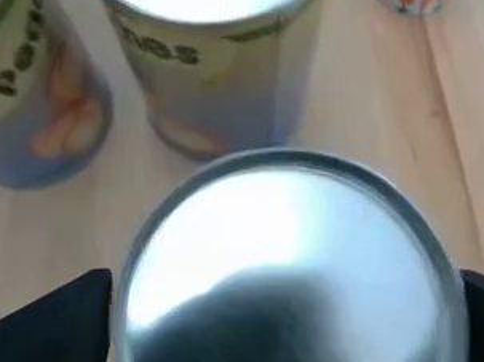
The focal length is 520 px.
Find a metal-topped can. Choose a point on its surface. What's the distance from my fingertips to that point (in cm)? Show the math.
Where the fingertips would meet: pixel (291, 287), depth ≈ 10.9 cm
Metal-topped can: pixel (283, 306), depth ≈ 9.6 cm
Ahead = object depth - fingertip depth = 9.6 - 10.9 = -1.3 cm
Right of the fingertips ≈ -0.3 cm
Down from the fingertips ≈ 0.2 cm
Distance = √(ahead² + right² + down²) = √((-1.3)² + (-0.3)² + 0.2²) = 1.3 cm
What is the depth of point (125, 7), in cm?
12.2
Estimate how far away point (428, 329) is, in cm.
9.4
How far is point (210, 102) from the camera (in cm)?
15.7
